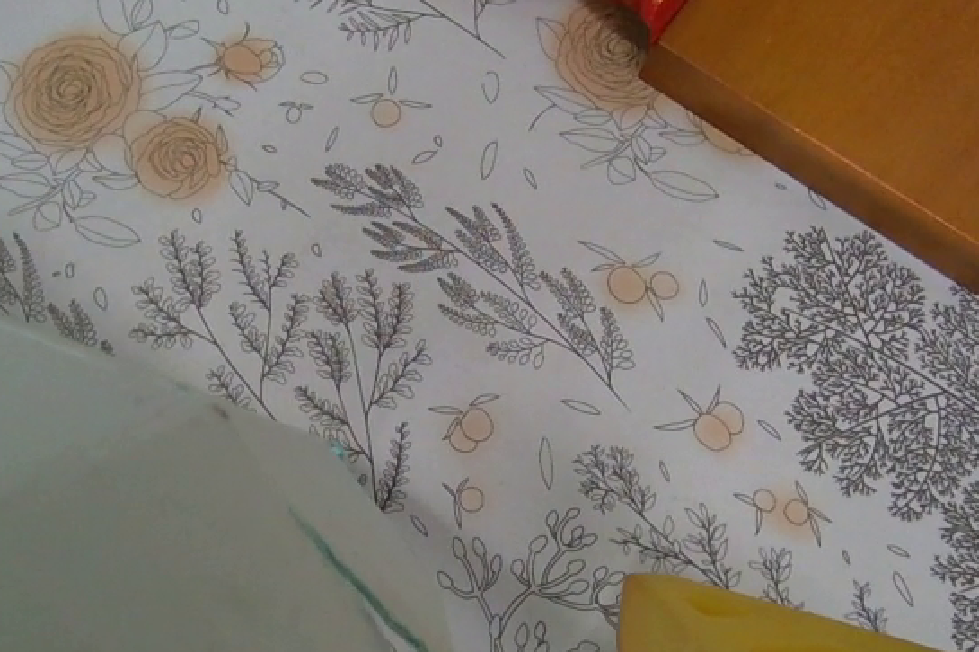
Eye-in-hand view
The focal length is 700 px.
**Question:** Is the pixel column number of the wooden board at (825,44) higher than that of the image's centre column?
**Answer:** Yes.

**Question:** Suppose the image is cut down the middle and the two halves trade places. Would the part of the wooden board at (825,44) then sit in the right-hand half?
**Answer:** No.

